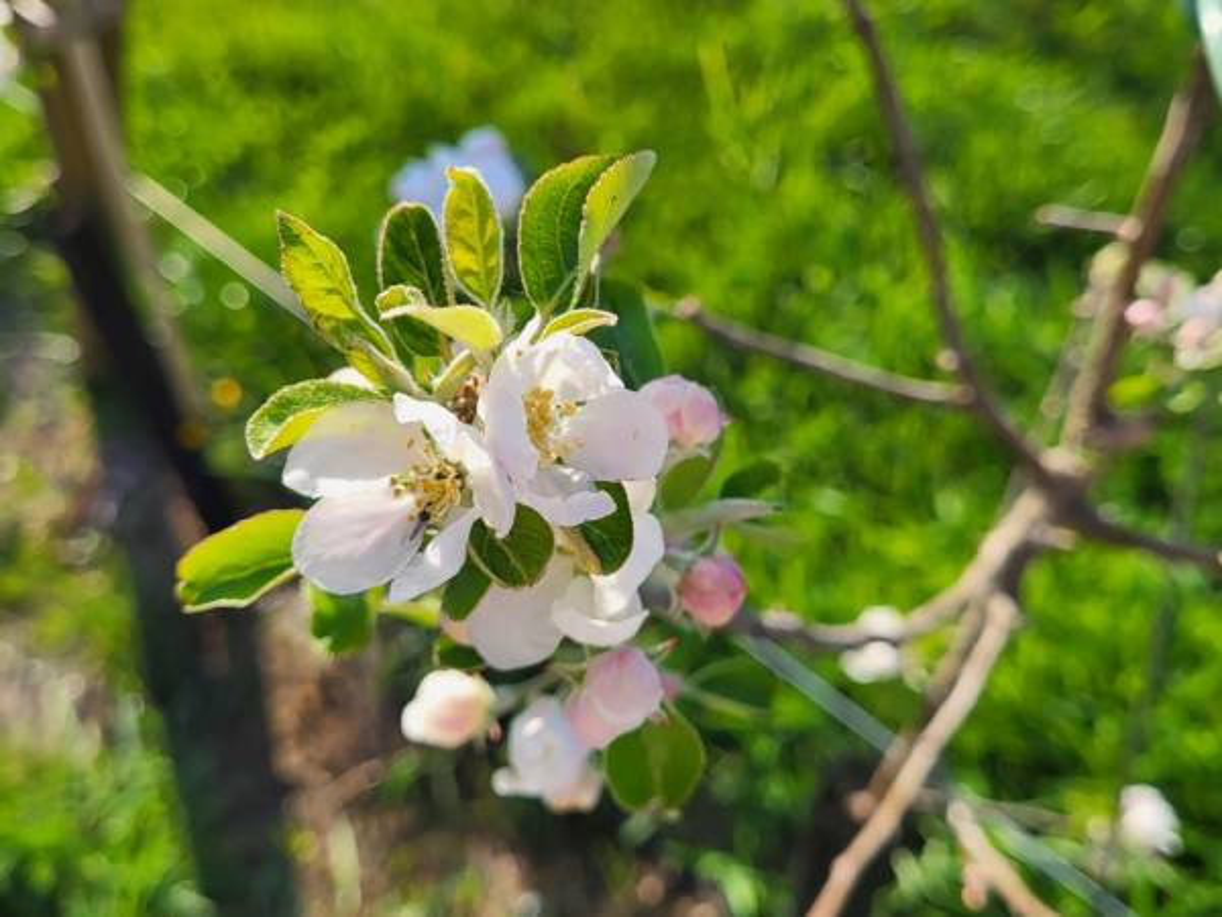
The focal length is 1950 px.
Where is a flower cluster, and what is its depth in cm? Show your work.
Location: (504, 483)
Opposite edges: (412, 208), (595, 801)
Size in pixels = sqrt((595 - 412)^2 + (801 - 208)^2) = 621 px
Real size: about 11.3 cm
Distance = focal length * real size / size in pixels = 1950 * 11.3 / 621 = 35.5 cm
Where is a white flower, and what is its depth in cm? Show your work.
Location: (392, 496)
Opposite edges: (298, 528), (495, 465)
Size in pixels = sqrt((495 - 298)^2 + (528 - 465)^2) = 207 px
Real size: about 3.7 cm
Distance = focal length * real size / size in pixels = 1950 * 3.7 / 207 = 34.9 cm
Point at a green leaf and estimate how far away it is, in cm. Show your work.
Location: (554, 231)
Opposite edges: (536, 306), (575, 159)
Size in pixels = sqrt((575 - 536)^2 + (306 - 159)^2) = 152 px
Real size: about 2.8 cm
Distance = focal length * real size / size in pixels = 1950 * 2.8 / 152 = 35.9 cm
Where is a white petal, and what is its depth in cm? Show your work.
Location: (351, 451)
Opposite edges: (284, 475), (414, 430)
Size in pixels = sqrt((414 - 284)^2 + (475 - 430)^2) = 138 px
Real size: about 2.5 cm
Distance = focal length * real size / size in pixels = 1950 * 2.5 / 138 = 35.3 cm
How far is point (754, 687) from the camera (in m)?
0.465
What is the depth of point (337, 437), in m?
0.348
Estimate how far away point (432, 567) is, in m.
0.343
